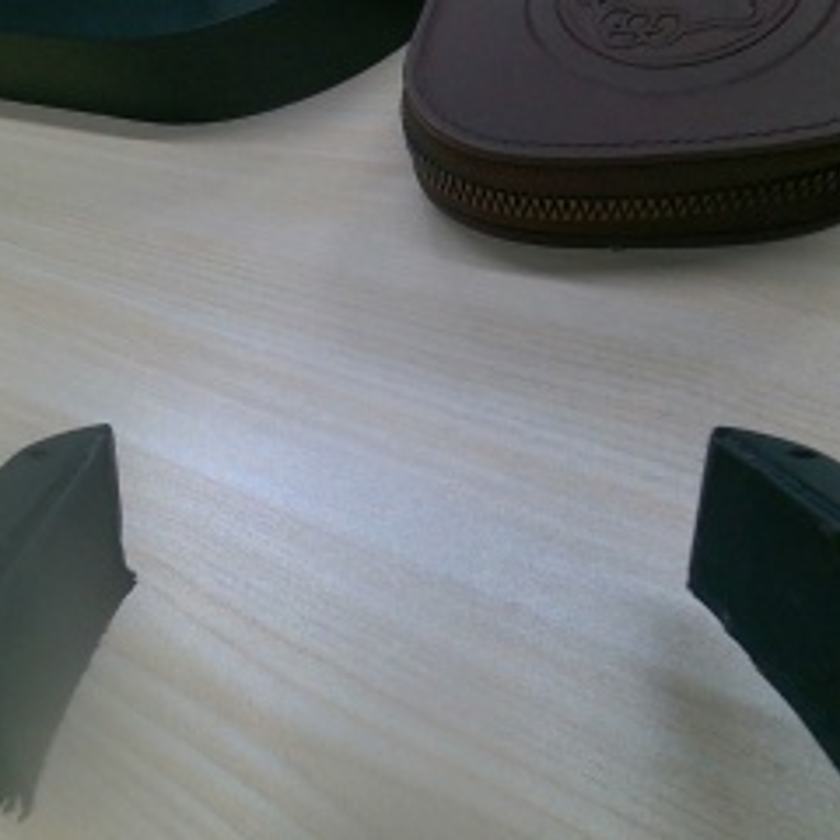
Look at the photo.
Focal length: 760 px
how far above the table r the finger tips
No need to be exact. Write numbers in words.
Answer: four centimetres
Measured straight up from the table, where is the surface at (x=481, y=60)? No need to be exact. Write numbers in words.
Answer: three centimetres
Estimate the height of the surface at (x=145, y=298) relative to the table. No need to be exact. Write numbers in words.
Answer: zero centimetres
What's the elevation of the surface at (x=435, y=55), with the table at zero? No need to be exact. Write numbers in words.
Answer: three centimetres
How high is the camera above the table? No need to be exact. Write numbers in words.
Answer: fourteen centimetres
